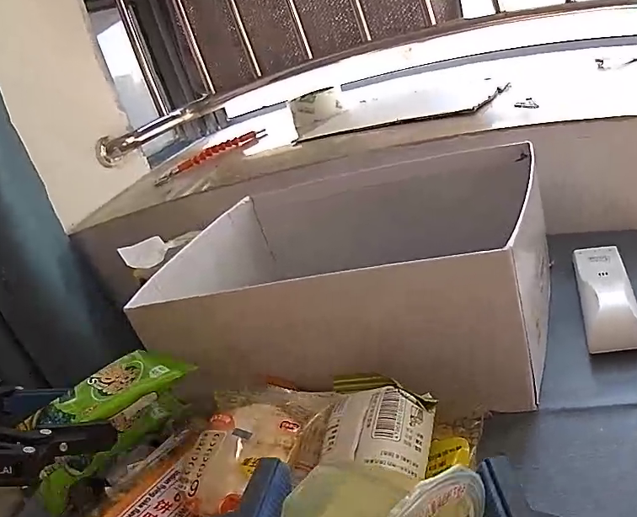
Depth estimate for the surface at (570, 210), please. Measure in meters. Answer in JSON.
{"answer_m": 0.487}
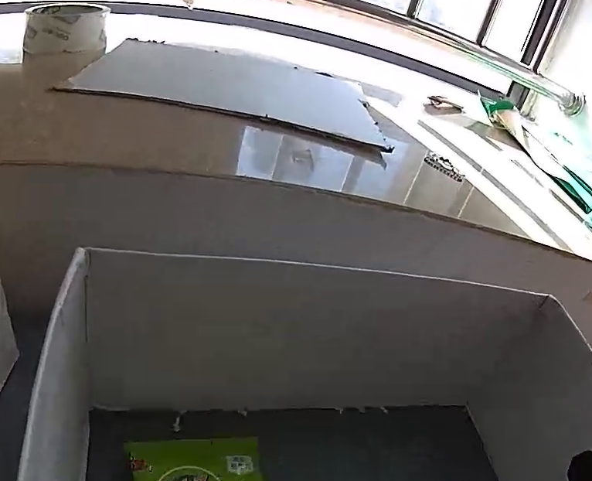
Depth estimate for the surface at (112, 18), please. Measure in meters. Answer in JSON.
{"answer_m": 0.634}
